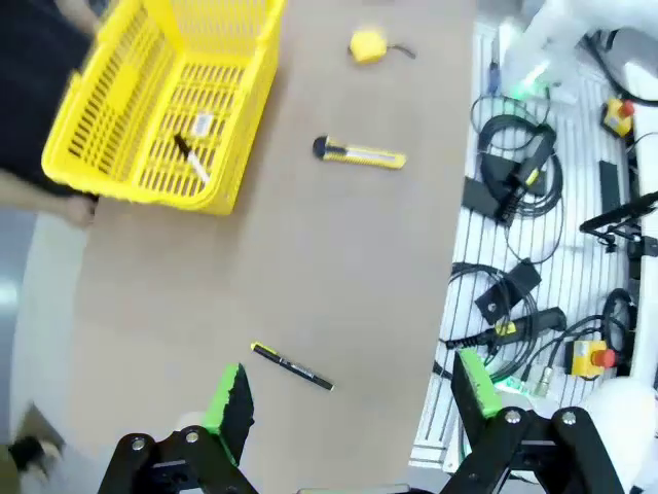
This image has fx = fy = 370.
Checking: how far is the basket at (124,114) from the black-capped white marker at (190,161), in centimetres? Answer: About 13.4 cm apart.
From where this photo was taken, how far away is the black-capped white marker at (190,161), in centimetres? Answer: The camera is 55.1 cm from the black-capped white marker at (190,161).
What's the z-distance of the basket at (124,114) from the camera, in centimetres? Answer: Somewhere near 49.7 cm.
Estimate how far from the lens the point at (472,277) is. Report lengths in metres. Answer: I'd say 0.689 m.
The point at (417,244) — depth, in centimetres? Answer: Around 55.3 cm.
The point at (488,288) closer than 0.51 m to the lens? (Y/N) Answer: N
